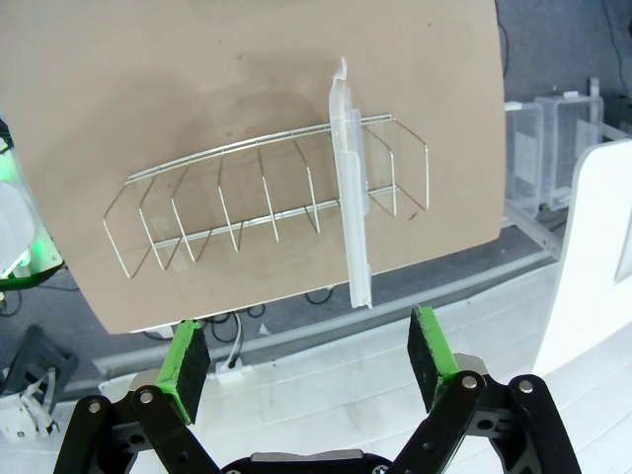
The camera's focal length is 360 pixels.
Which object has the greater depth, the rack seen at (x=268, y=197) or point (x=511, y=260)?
Farther: point (x=511, y=260)
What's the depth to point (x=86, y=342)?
151.3 centimeters or so.
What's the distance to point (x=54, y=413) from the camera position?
I'd say 151.2 centimeters.
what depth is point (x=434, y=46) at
Point (x=434, y=46) sits about 34.2 centimeters away.
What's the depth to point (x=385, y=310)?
Approximately 169.6 centimeters.
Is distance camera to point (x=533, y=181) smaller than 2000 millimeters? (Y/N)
Y.
